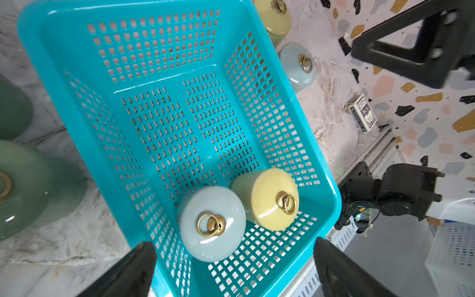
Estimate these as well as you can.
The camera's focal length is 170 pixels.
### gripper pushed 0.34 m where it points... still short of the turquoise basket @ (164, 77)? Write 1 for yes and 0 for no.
0

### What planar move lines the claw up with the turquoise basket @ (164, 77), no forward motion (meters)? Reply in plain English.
To line the gripper up with the turquoise basket @ (164, 77), it should move 0.117 m to the left and 0.069 m up.

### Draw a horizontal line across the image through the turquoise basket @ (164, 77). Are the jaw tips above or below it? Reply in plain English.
In the image, the jaw tips are below the turquoise basket @ (164, 77).

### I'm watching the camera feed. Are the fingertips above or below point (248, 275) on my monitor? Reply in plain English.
The fingertips appear above point (248, 275) in the picture.

